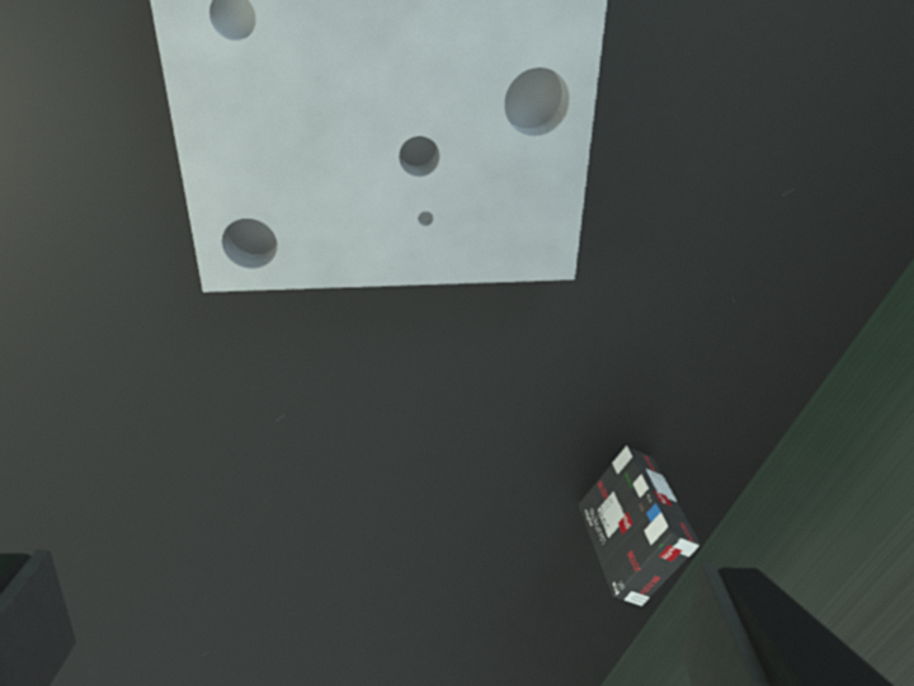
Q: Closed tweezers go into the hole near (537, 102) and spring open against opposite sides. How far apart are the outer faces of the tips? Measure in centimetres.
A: 3
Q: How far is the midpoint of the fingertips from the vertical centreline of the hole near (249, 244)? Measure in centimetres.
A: 9
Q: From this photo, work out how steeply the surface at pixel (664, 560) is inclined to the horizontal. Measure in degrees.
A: 0
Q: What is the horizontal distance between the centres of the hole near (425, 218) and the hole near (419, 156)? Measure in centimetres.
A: 3
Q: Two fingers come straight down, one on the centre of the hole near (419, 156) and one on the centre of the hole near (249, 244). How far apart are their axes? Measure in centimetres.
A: 10
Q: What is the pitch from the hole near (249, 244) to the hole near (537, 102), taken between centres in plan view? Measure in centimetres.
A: 16
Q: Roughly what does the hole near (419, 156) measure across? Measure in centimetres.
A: 2
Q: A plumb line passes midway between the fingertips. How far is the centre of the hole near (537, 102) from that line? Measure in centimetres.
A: 9
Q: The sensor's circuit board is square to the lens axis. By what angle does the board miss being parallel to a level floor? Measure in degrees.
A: 31
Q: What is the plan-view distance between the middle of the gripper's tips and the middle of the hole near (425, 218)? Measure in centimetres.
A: 6
